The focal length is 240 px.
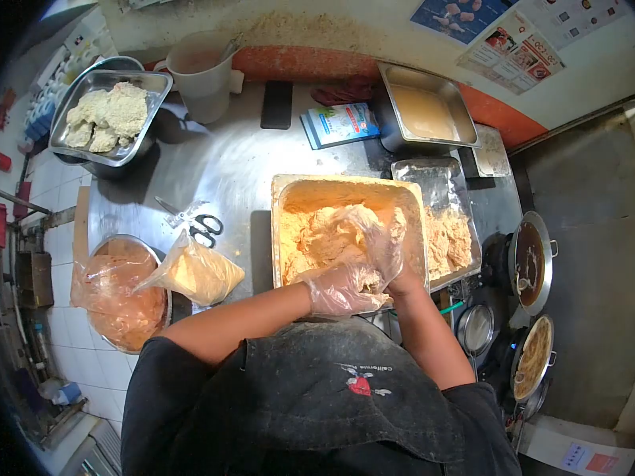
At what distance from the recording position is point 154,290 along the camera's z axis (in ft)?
1.346

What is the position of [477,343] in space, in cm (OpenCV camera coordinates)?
(71.5, 48.5, 84.9)

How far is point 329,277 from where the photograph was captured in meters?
0.363

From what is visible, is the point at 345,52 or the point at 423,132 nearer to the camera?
the point at 345,52

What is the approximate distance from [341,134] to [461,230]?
0.459 meters

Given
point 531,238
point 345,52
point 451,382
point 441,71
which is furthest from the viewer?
point 531,238

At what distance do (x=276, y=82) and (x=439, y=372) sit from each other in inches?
30.67

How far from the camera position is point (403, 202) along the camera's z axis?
0.539 m

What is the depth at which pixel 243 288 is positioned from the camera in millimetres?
530

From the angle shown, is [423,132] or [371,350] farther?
[423,132]

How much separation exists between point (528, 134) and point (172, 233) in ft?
5.622

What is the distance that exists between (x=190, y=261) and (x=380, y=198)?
433mm

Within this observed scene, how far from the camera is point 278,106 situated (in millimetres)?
587

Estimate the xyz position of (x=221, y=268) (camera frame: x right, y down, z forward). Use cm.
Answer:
(-18.9, 5.9, 44.8)

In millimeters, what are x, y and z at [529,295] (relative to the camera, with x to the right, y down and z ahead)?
(967, 270, 777)

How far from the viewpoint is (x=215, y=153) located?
54.7 centimetres

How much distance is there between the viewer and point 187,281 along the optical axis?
0.411 metres

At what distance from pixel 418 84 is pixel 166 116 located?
29.84 inches

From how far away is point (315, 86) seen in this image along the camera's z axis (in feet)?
2.014

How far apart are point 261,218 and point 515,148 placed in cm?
149.0

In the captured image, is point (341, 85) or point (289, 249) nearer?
point (289, 249)

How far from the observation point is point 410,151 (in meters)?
0.662

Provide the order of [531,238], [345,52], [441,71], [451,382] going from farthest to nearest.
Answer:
[531,238], [441,71], [345,52], [451,382]
